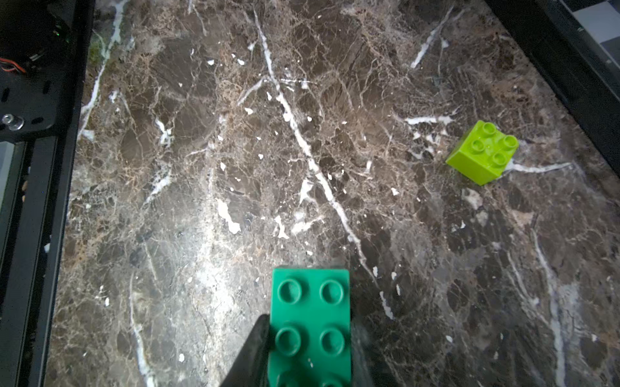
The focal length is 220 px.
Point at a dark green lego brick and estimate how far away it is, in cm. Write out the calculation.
Position in the image: (311, 300)
Edge pixels: (270, 327), (350, 327)
Apparent size = 350 - 270 = 80 px
True size ~ 3.0 cm
Depth = focal length * true size / apparent size = 220 * 3.0 / 80 = 8.2 cm
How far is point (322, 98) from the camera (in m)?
0.199
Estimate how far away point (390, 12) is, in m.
0.221
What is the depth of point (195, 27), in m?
0.231
